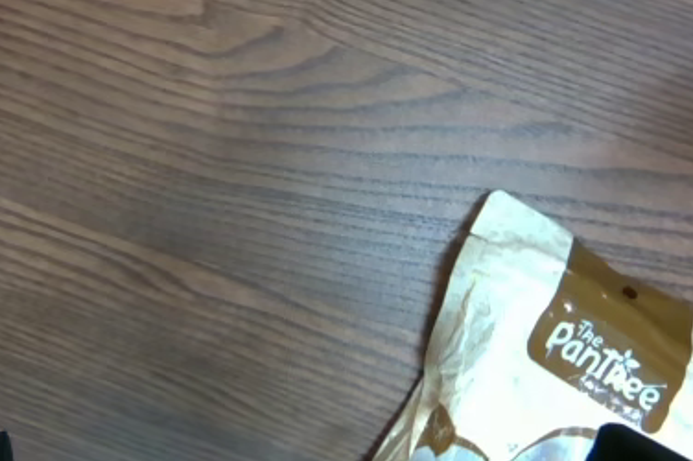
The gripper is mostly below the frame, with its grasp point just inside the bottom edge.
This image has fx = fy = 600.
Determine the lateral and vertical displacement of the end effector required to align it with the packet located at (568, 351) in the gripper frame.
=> right 12.3 cm and down 8.4 cm
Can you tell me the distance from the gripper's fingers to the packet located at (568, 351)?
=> 20.5 cm
